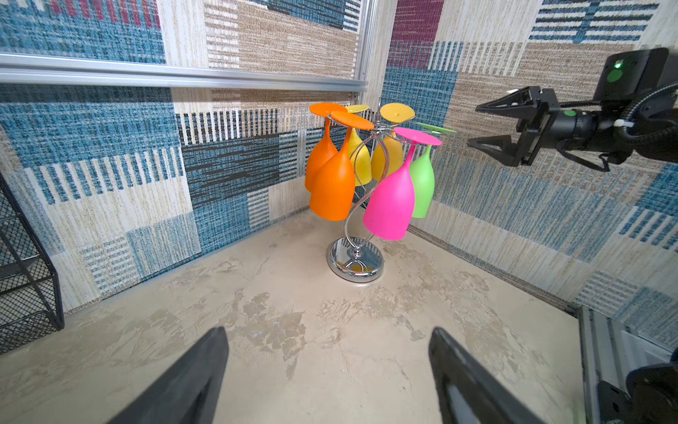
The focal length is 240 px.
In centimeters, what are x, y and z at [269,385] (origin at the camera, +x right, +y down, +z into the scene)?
(-9.0, 26.0, 36.6)

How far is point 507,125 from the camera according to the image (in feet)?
1.887

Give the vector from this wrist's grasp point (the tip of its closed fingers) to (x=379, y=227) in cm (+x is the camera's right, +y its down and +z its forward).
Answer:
(9.2, -1.4, 32.6)

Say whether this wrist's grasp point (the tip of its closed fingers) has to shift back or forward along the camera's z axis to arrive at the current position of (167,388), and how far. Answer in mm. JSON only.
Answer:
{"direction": "back", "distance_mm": 30}

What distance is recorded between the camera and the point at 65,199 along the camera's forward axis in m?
0.391

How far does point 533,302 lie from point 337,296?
1.580 feet

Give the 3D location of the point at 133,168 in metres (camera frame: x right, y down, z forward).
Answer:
(-0.365, -0.066, 0.445)

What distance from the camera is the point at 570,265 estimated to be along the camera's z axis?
0.575 meters

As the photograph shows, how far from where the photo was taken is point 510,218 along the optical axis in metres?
0.628

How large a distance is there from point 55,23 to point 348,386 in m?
0.638

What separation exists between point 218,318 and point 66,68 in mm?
417

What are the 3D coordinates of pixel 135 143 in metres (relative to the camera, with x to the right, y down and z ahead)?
(-0.351, -0.107, 0.434)

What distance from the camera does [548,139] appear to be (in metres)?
0.372

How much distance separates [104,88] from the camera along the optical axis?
377 mm

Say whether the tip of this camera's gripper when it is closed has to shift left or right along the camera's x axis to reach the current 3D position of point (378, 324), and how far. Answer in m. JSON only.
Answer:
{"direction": "right", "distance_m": 0.101}

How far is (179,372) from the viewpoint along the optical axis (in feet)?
0.232

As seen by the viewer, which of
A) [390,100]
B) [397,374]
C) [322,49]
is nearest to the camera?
[397,374]

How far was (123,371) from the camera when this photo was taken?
36.1cm

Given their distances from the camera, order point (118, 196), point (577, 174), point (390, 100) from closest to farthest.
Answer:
point (118, 196), point (577, 174), point (390, 100)

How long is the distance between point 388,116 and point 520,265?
531 mm

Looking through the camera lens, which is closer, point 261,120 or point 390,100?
point 261,120

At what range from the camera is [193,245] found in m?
0.589

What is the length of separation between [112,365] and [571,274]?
0.957 metres

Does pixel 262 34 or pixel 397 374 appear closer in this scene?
pixel 397 374

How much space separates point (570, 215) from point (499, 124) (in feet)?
0.829

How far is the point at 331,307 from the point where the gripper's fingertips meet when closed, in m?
0.431

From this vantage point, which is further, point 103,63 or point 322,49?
point 322,49
